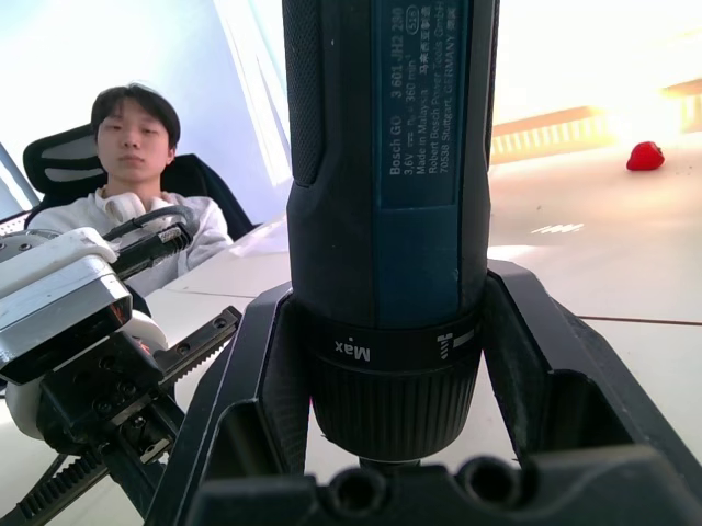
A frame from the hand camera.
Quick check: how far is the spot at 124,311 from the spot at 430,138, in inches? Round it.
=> I get 5 in.
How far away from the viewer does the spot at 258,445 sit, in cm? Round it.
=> Roughly 6 cm.
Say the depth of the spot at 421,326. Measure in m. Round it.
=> I'd say 0.07 m.
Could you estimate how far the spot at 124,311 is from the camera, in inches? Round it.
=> It's 6 in away.
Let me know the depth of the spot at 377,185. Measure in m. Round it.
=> Estimated at 0.06 m.
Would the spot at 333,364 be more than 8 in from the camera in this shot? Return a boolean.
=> False
